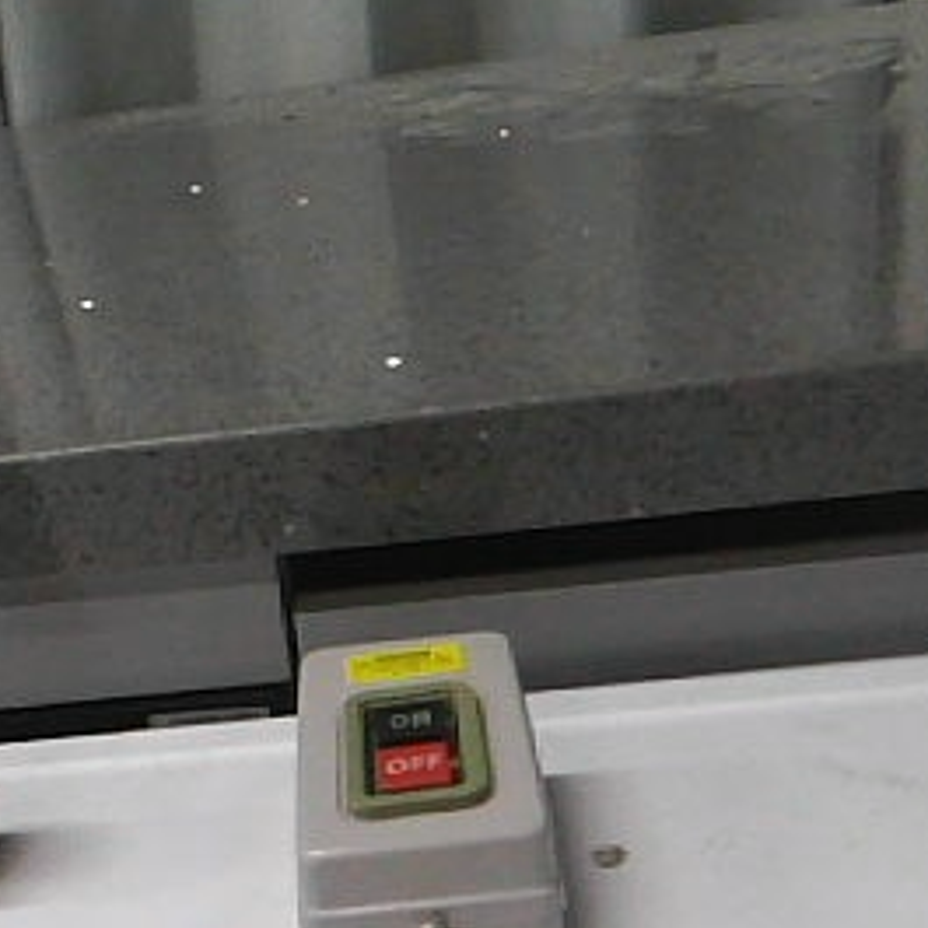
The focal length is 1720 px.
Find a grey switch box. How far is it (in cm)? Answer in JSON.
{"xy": [428, 835], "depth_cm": 37.3}
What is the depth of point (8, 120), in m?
1.07
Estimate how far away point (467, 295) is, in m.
0.58
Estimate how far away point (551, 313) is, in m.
0.55
